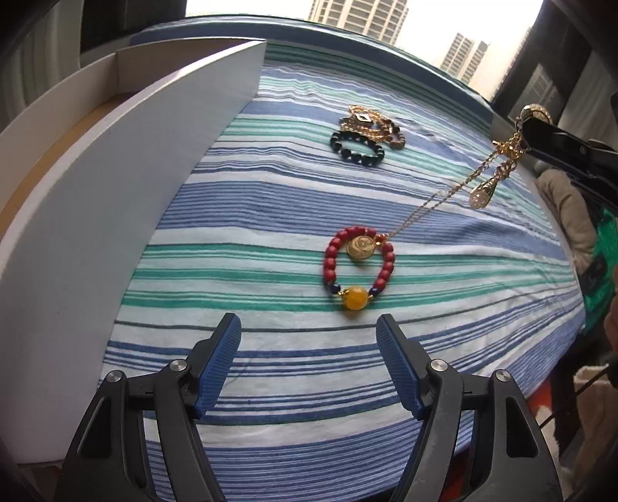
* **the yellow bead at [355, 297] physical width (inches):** 0.7
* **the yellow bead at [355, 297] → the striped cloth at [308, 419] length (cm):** 8.6
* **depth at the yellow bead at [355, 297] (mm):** 156
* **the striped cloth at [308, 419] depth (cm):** 11.8
